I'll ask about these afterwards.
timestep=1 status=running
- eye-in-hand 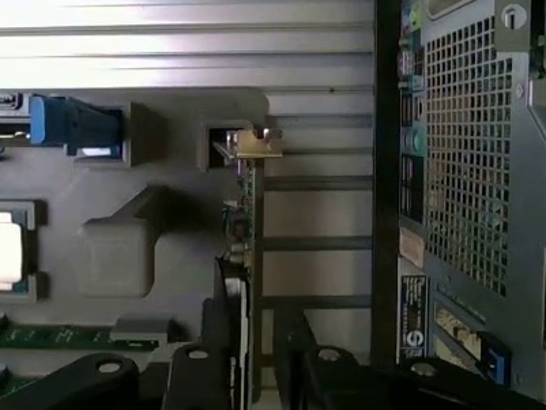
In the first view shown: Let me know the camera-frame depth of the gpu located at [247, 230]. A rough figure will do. 11 inches.
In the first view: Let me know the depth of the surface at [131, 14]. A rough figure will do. 13 inches.
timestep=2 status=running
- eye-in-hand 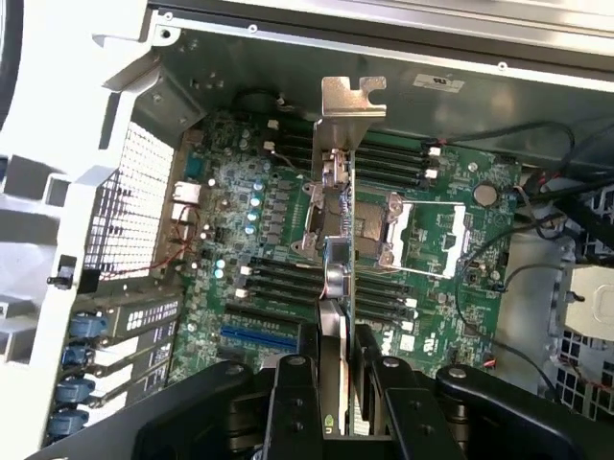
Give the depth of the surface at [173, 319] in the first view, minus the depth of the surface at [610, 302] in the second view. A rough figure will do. 4 inches.
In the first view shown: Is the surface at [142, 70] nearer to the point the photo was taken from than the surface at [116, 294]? No.
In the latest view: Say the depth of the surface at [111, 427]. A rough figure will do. 3 inches.
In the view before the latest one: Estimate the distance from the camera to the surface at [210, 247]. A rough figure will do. 14 inches.
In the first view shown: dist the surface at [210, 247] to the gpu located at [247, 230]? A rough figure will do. 3 inches.
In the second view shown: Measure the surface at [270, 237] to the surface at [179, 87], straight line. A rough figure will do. 6 inches.
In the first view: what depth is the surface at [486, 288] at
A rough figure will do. 9 inches.
